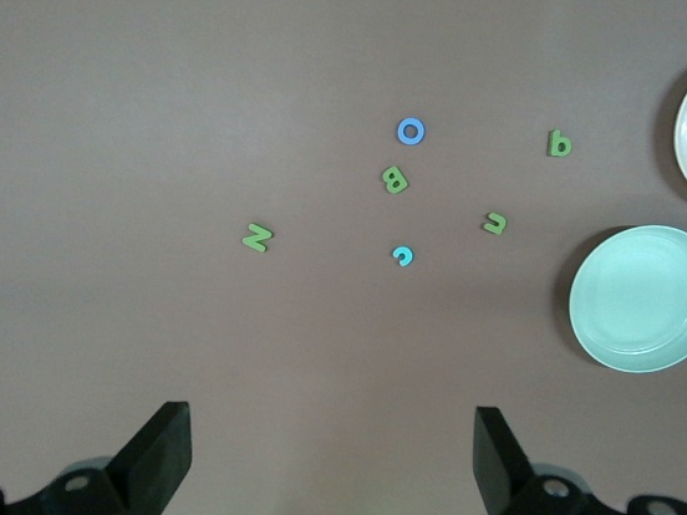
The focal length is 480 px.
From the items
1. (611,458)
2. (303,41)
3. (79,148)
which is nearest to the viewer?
(303,41)

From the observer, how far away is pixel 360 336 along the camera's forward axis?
66.1cm

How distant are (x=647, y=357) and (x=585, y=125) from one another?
32.3 centimetres

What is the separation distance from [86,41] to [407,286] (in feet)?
1.68

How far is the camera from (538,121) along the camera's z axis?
59.4cm

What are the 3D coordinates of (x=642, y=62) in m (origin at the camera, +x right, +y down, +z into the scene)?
(0.371, -0.241, 0.573)

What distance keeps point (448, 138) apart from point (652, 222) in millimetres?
291

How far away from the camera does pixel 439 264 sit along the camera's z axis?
636 mm

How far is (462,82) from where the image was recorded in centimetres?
59.0

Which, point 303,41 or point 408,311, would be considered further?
point 408,311

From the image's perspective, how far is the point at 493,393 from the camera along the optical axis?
0.67 m

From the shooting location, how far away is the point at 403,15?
1.896 ft

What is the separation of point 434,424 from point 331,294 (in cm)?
23.9

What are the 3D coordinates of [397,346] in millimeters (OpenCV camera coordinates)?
(75, 122, 661)

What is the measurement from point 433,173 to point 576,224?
0.657 feet

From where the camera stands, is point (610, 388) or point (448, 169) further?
point (610, 388)

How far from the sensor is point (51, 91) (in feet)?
2.03

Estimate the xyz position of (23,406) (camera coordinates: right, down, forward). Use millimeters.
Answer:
(-457, 212, 706)

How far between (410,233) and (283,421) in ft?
1.05

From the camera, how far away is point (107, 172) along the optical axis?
63.4cm

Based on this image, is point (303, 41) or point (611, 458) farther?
point (611, 458)

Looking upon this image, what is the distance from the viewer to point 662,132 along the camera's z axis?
0.59 metres

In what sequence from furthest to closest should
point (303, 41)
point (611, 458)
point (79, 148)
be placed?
point (611, 458) → point (79, 148) → point (303, 41)
